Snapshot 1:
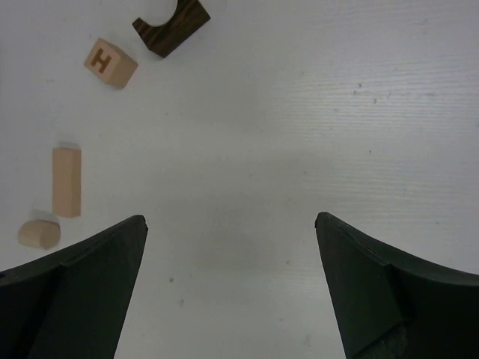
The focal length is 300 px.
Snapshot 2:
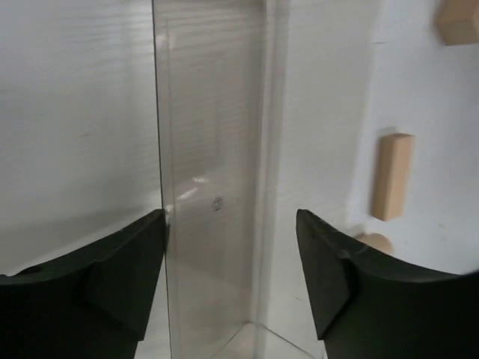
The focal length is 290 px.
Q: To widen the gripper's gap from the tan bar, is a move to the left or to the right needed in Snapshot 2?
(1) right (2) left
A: (2) left
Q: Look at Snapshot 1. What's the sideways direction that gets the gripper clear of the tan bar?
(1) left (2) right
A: (2) right
